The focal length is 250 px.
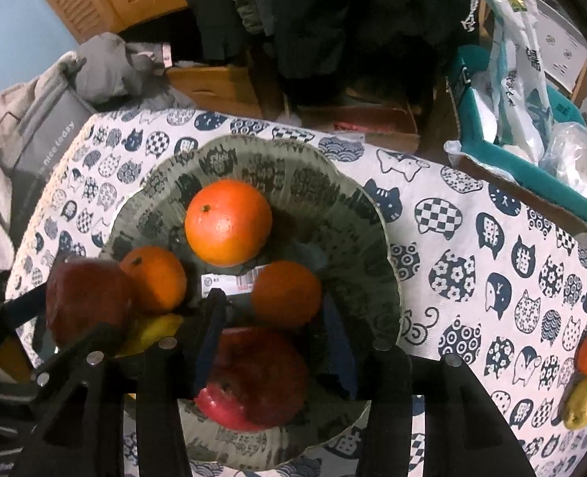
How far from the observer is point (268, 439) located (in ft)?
0.481

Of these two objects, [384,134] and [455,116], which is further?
[384,134]

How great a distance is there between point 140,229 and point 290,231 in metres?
0.158

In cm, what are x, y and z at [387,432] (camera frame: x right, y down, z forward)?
(2.4, 4.6, 4.4)

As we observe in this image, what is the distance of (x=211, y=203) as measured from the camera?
16.4 centimetres

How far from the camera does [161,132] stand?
25.8 centimetres

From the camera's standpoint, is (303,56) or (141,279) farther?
(303,56)

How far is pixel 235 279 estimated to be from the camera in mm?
201

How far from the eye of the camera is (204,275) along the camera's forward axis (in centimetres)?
20.7

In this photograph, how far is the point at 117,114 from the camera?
0.292m

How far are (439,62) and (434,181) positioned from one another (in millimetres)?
287

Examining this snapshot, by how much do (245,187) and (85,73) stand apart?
25.56 inches

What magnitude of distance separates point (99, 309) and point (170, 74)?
787mm

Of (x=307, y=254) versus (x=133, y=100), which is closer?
(x=307, y=254)

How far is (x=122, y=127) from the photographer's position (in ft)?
0.918

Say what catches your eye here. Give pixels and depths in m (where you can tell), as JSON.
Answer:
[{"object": "yellow-green pear", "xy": [585, 400]}, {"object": "rough orange", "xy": [287, 292], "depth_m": 0.149}, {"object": "red apple", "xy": [256, 382], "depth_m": 0.115}, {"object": "teal box", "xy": [530, 165]}]

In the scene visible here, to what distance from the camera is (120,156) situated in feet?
0.885

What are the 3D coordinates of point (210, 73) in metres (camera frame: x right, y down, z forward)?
(-0.220, -0.455, 0.556)
